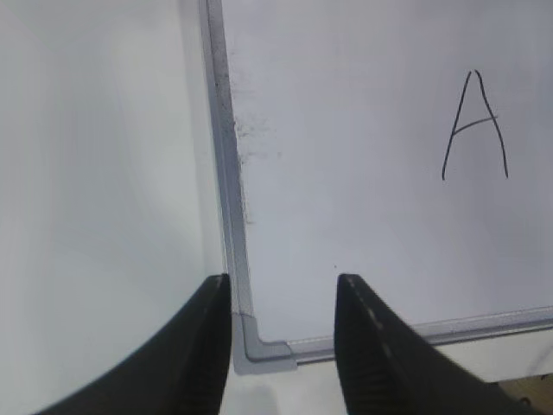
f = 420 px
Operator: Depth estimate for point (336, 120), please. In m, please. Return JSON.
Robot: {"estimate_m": 0.34}
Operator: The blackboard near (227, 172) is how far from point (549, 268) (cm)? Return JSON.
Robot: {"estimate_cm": 28}
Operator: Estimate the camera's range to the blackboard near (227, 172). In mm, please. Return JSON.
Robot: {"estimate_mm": 328}
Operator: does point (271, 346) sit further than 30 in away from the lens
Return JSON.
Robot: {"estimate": false}
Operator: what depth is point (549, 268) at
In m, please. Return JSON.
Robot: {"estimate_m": 0.35}
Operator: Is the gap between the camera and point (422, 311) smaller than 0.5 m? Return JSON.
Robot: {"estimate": true}
